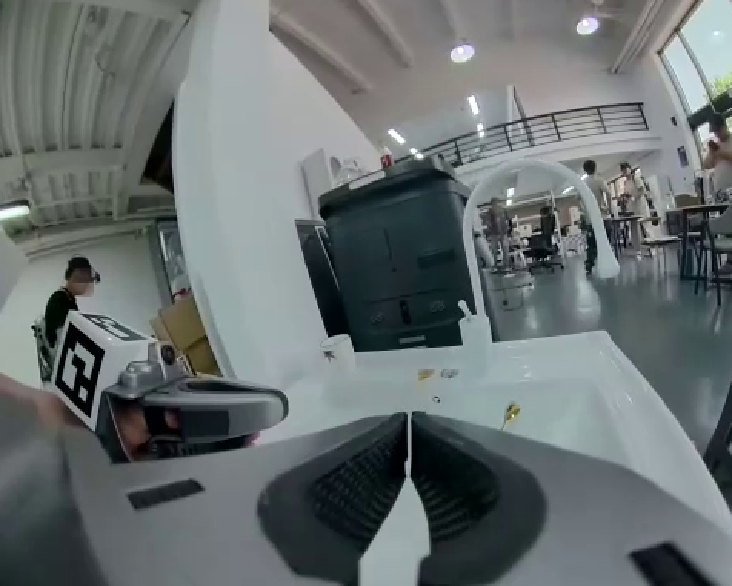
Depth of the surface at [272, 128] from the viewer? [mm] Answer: About 653 mm.
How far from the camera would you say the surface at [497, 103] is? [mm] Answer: About 4080 mm.
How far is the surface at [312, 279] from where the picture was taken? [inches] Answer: About 43 in.
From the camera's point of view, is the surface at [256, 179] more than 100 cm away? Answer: No.
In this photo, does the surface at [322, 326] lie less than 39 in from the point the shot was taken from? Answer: Yes.
